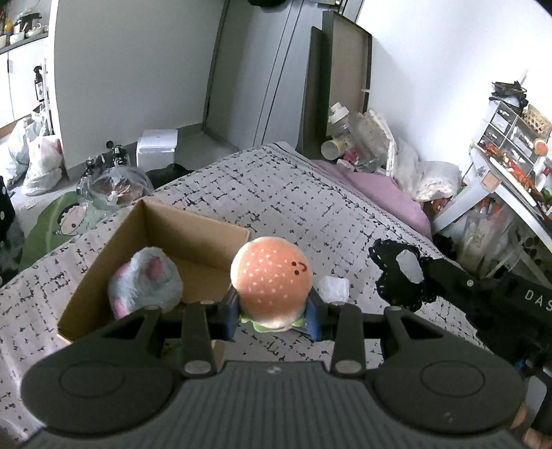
Operator: What is the depth value of the open cardboard box near column 193, row 238? Measure in m. Number only.
Robot: 0.316
Operator: How far is the burger plush near column 271, row 276 from me, looking through this camera? Measure in m. Number only.
Robot: 0.119
Operator: Estimate the real-world distance between the bed near column 310, row 207 and the burger plush near column 271, row 276. Measure in m. Number only.
Robot: 0.385
